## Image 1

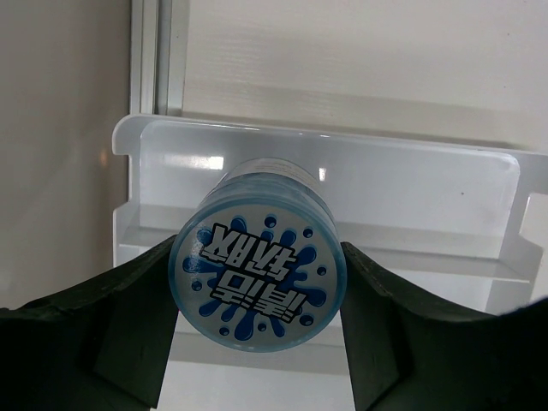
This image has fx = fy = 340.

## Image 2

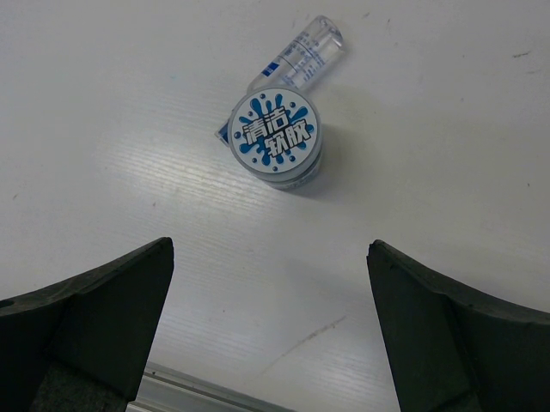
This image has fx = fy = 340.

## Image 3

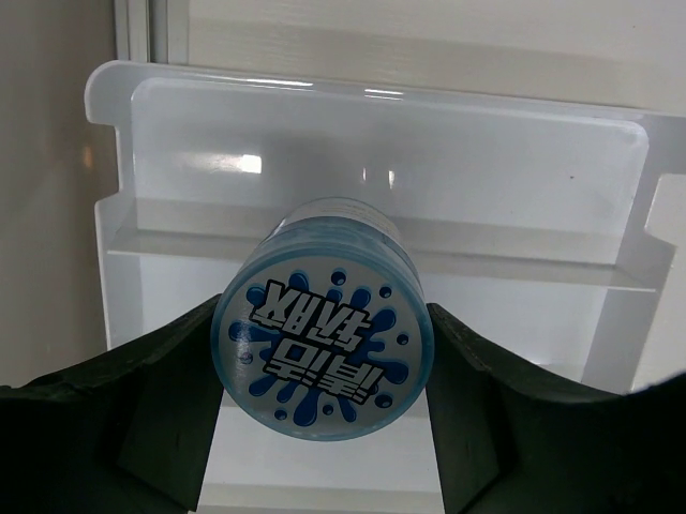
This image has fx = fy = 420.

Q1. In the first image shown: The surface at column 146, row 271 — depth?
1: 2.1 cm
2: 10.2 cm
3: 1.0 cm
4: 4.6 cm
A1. 2

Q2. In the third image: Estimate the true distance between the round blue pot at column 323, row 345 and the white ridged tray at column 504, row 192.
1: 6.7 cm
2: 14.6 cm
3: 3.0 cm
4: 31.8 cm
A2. 2

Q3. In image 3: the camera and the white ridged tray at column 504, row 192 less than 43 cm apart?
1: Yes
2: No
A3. 1

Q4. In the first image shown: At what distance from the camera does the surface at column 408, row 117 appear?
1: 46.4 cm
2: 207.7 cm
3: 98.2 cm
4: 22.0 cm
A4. 4

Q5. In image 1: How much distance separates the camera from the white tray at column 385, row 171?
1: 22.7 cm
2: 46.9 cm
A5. 1

